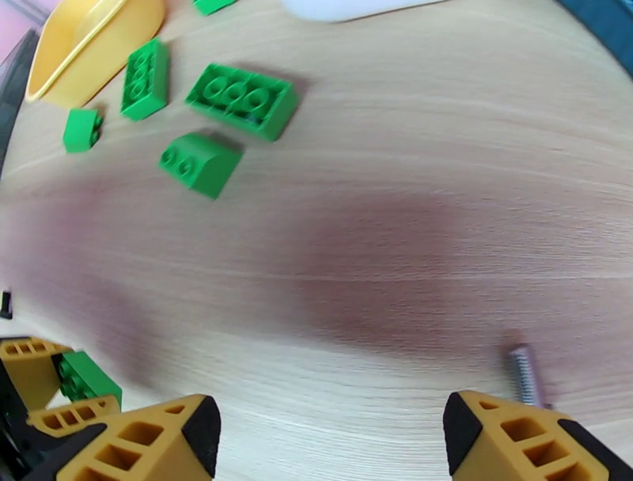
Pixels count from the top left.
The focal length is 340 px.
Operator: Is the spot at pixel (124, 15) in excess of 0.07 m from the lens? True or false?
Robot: True.
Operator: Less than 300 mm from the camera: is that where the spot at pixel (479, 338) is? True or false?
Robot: True.
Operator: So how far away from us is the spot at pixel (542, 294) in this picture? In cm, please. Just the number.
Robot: 14.5
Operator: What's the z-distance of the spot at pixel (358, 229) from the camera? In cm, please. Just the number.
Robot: 16.8
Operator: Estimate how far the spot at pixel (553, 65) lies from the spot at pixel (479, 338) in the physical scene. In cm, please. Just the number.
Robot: 18.3
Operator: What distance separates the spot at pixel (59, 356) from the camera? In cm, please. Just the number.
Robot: 14.5
